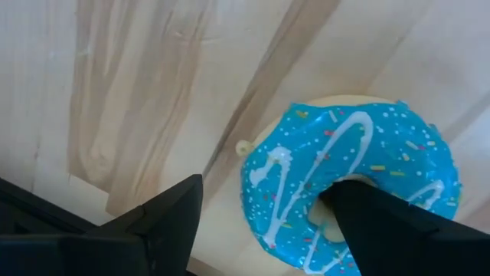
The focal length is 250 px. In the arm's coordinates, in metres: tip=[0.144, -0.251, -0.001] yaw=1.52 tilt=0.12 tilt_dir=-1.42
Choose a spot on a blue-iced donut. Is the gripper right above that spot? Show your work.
Blue-iced donut: at (367, 146)
Where the gripper would land: (269, 183)
Gap right in the picture ≈ 0.032 m
Gap up in the picture ≈ 0.028 m
Picture right, in the arm's axes = (cos(yaw), sin(yaw)) = (cos(1.52), sin(1.52)) = (0.051, 0.999)
Picture up, in the arm's axes = (-sin(yaw), cos(yaw)) = (-0.999, 0.051)
Move = gap right · picture right + gap up · picture up = 0.032 · (0.051, 0.999) + 0.028 · (-0.999, 0.051) = (-0.026, 0.033) m
Goal = tip + move = (0.144, -0.251) + (-0.026, 0.033) = (0.118, -0.218) m
Distance to move = √((-0.026)² + 0.033²) = 0.042 m
Lined up (within 0.02 m)? 0.042 ≥ 0.02, so no
